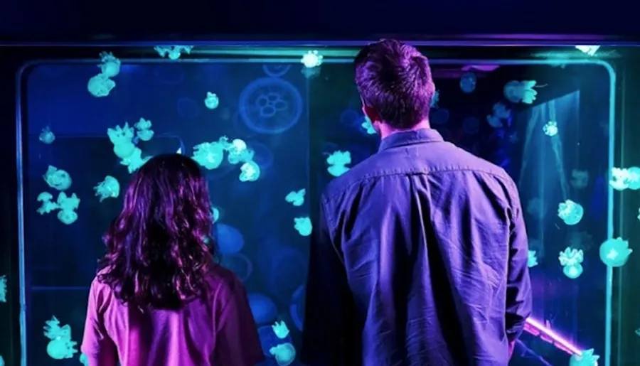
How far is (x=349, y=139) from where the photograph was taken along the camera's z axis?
286 cm

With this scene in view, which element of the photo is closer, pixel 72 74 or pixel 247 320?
pixel 247 320

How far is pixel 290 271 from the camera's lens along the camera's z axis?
9.55 feet

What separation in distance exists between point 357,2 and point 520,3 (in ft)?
2.20

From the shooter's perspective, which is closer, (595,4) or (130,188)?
(130,188)

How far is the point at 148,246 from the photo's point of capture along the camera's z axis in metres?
1.92

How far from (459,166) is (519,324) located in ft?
1.77

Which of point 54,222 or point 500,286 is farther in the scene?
point 54,222

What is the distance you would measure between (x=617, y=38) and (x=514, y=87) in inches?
17.6

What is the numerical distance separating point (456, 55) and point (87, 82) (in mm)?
1609

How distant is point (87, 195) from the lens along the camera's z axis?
2.86 m

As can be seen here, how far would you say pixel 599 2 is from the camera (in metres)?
2.66

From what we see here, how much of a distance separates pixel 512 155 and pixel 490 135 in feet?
0.44

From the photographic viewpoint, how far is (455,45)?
2652 millimetres

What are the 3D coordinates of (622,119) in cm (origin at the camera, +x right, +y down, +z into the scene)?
(132, -28, 282)

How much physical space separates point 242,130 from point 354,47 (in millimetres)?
606

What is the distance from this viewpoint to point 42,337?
2838 mm

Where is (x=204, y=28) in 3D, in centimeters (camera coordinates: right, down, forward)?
(-47, -63, 263)

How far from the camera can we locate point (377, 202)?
1720 mm

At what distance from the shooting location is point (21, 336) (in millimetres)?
2793

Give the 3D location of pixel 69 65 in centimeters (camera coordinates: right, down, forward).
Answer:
(-110, -52, 283)
